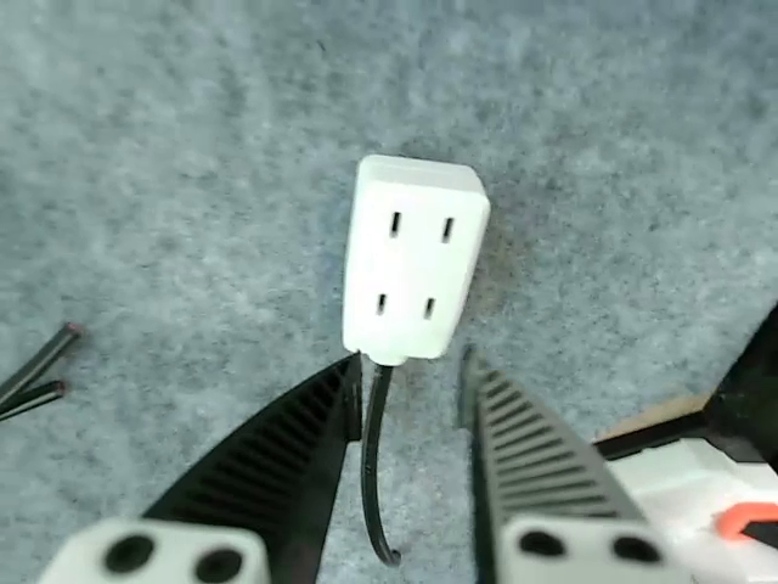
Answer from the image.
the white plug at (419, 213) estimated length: 2.1 inches.
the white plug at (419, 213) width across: 1.1 inches.
